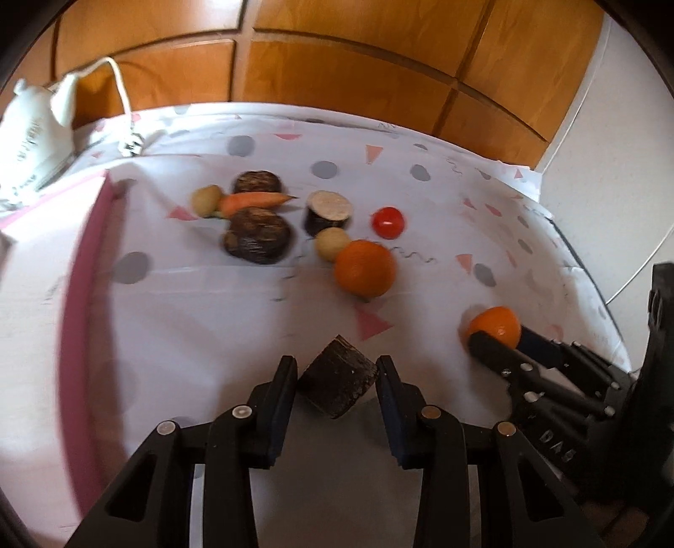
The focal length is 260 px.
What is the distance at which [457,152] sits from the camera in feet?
1.414

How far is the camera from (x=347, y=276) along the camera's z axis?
153 millimetres

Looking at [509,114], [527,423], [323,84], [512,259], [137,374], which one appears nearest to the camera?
[527,423]

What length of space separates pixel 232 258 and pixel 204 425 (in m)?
0.115

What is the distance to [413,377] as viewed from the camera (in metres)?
0.144

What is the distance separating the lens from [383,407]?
0.098m

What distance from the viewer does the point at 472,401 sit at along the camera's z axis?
0.140m

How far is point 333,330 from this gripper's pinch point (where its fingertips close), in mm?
25

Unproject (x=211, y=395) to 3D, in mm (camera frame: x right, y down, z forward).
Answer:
(-60, 50, 109)

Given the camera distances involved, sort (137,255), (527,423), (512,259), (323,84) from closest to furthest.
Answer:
(527,423) < (137,255) < (512,259) < (323,84)

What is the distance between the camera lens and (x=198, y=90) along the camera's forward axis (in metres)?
0.271

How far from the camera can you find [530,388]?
97mm

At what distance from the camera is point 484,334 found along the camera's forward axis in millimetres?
145

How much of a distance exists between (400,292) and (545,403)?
125 millimetres

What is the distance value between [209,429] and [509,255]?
339mm

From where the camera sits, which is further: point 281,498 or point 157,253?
point 157,253

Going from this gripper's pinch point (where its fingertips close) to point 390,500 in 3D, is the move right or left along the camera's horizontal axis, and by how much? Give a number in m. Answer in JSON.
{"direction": "right", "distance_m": 0.028}

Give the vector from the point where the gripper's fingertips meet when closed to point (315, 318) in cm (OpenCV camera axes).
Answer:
(-1.1, -2.0, 2.3)

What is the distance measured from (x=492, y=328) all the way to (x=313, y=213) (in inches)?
5.85

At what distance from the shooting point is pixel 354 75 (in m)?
0.311

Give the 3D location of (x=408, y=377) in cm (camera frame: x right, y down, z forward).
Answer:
(4.3, 5.0, 14.4)

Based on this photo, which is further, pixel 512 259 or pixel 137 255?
pixel 512 259

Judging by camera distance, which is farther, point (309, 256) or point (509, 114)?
point (509, 114)

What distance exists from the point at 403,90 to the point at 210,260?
434mm

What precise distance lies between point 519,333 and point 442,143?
17.19 inches

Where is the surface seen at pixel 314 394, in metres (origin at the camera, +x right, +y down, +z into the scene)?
(-0.009, 0.044, 0.108)

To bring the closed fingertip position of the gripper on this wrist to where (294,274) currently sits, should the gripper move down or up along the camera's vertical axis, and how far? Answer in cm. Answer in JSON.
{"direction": "up", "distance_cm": 4.7}
